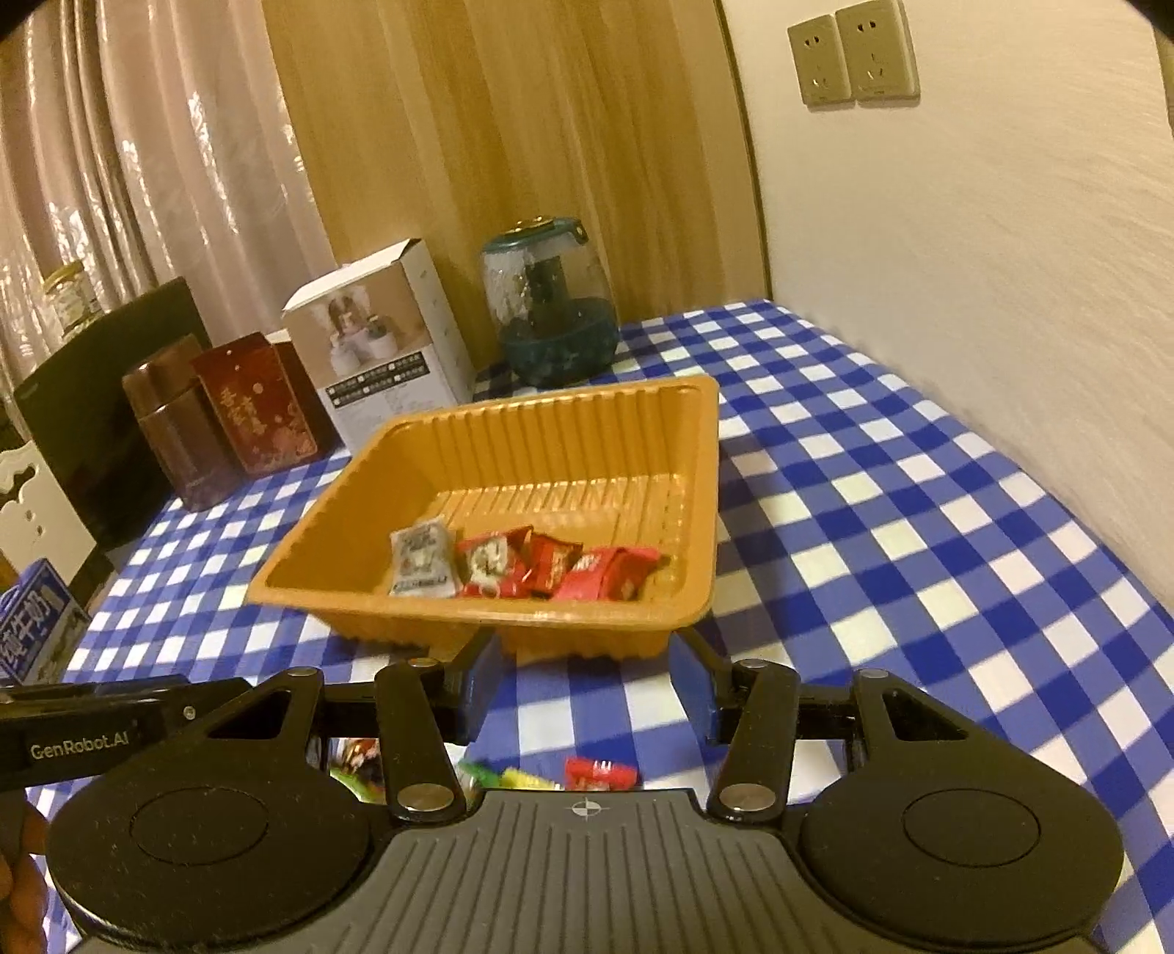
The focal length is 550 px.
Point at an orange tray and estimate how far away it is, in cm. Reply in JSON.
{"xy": [609, 465], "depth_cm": 40.6}
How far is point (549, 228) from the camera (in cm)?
48.5
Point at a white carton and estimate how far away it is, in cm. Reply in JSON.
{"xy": [376, 339], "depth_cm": 47.9}
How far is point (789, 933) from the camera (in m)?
0.036
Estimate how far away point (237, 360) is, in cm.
49.2
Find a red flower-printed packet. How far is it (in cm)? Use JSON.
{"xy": [495, 568], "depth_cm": 32.7}
